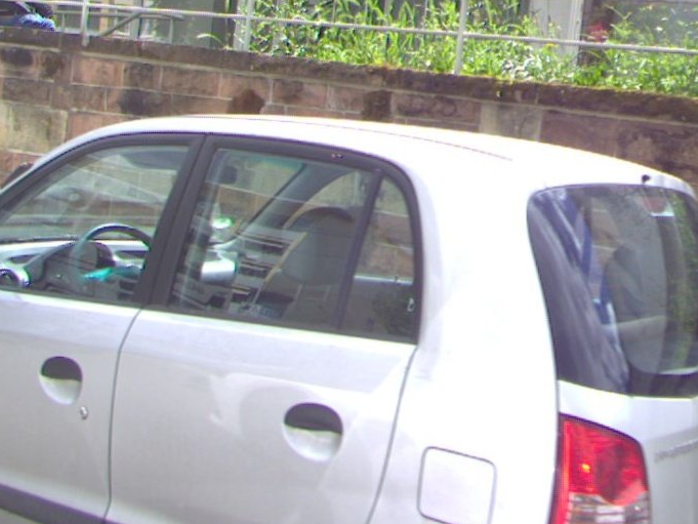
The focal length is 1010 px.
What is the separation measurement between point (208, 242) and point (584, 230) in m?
1.11

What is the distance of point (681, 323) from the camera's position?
307 cm

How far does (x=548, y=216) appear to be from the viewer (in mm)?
2168

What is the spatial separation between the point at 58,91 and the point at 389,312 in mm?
3797

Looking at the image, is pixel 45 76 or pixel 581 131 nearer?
pixel 581 131

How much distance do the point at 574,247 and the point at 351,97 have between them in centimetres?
335

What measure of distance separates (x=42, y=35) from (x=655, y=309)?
5196 millimetres

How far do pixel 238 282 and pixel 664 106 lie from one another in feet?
6.18

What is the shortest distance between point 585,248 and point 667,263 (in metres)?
0.85

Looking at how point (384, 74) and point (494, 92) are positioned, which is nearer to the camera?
point (494, 92)

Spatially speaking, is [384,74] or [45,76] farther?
[45,76]

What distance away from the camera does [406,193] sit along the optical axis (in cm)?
239

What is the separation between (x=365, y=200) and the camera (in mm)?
2334

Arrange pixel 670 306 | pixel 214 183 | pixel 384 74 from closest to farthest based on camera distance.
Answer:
pixel 214 183 → pixel 670 306 → pixel 384 74

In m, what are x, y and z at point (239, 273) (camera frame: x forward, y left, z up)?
(4.16, 0.41, -0.04)

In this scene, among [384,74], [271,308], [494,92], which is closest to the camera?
[271,308]

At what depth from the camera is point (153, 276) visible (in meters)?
3.83

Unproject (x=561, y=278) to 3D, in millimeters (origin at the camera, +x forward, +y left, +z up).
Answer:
(2054, -438, -34)

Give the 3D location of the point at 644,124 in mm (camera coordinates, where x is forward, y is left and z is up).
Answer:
(4273, -1288, 577)

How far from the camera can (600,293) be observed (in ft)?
8.09

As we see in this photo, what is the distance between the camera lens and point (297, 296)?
4.25 meters

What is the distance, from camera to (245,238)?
428 centimetres

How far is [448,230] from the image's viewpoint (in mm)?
2280
